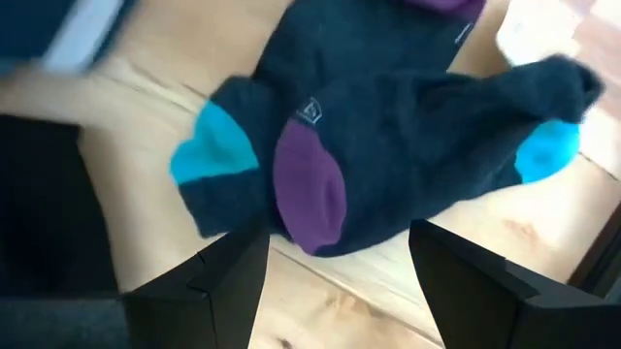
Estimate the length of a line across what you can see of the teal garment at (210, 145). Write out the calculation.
Physical size ≈ 3.1 cm
Opposite edges: (203, 109), (216, 176)
Size in pixels = sqrt((216 - 203)^2 + (176 - 109)^2) = 68 px
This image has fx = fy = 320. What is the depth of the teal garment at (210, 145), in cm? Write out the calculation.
Distance from the camera = focal length * physical size / size in pixels = 320 * 3.1 / 68 = 14.6 cm
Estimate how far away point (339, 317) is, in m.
0.163
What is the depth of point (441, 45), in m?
0.147
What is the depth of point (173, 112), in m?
0.151
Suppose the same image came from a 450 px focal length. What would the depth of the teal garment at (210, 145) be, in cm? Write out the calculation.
Distance from the camera = focal length * physical size / size in pixels = 450 * 3.1 / 68 = 20.5 cm
